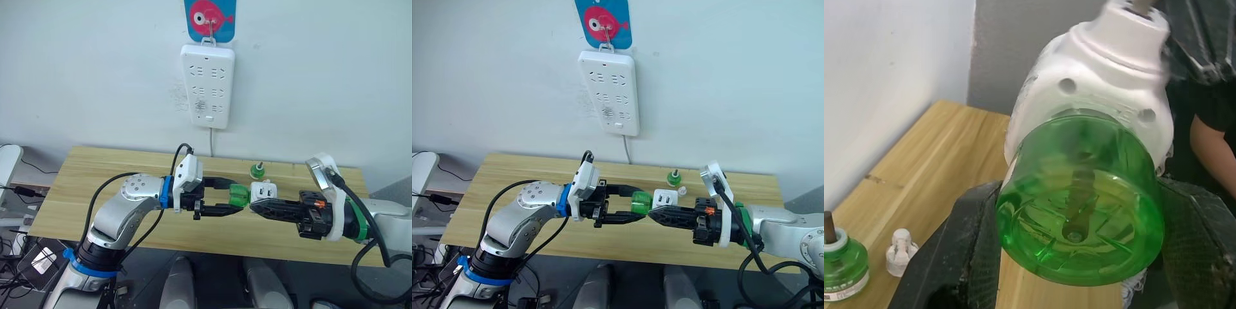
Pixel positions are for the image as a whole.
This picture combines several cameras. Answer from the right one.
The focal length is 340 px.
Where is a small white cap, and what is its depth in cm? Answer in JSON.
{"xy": [902, 250], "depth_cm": 27.8}
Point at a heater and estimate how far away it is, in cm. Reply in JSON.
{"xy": [1108, 71], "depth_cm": 9.0}
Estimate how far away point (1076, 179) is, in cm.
7.6
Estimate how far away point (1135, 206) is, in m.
0.077
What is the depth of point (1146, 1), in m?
0.096
